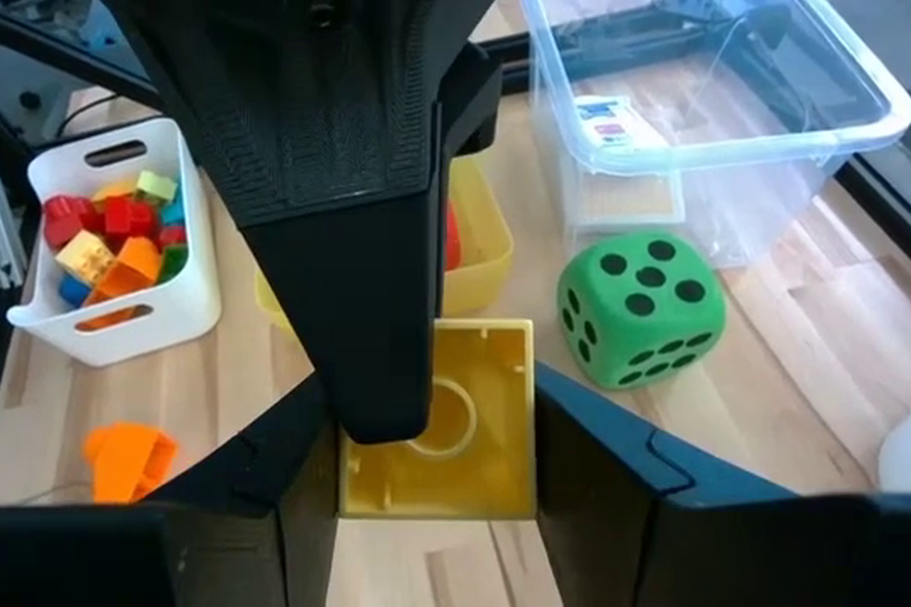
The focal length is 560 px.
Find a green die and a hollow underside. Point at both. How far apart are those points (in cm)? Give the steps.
Green die: pixel (639, 310), depth ≈ 33.2 cm
Hollow underside: pixel (439, 419), depth ≈ 8.7 cm
Gap across the image ≈ 14.5 cm
Depth gap = 33.2 − 8.7 = 24.5 cm
Total distance = √(gap across the image² + depth gap²) = √(14.5² + 24.5²) = 28.5 cm
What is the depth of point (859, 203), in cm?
44.7
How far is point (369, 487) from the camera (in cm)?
8.8
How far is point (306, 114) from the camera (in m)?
0.076
